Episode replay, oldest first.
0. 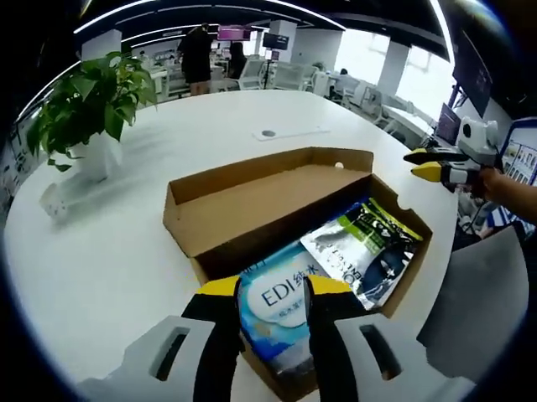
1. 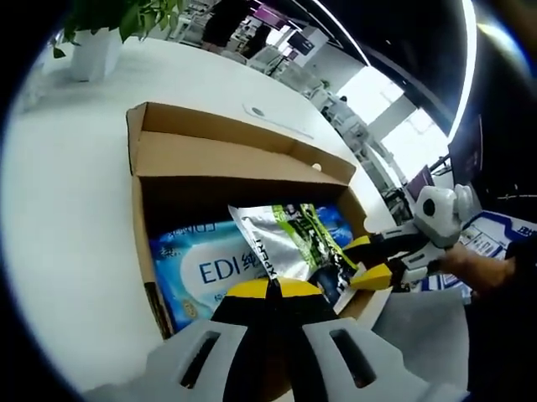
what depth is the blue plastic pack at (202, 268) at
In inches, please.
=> Approx. 5.3 inches
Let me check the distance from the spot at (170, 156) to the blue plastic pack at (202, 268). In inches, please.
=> Approx. 3.9 inches
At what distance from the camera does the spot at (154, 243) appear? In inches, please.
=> Approx. 4.5 inches
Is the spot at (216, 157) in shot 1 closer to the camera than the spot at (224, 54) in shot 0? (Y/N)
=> Y
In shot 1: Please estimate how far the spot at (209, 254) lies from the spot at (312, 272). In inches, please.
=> Approx. 3.7 inches
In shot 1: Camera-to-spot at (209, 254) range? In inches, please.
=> Approx. 5.7 inches
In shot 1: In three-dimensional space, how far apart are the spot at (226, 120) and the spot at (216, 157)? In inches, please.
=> Approx. 4.3 inches
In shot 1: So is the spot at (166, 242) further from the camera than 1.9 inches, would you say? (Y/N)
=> Y
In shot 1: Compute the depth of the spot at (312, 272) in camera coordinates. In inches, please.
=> Approx. 5.9 inches
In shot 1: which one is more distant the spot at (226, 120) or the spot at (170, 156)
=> The spot at (226, 120)
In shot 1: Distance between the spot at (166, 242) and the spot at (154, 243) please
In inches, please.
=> Approx. 0.4 inches
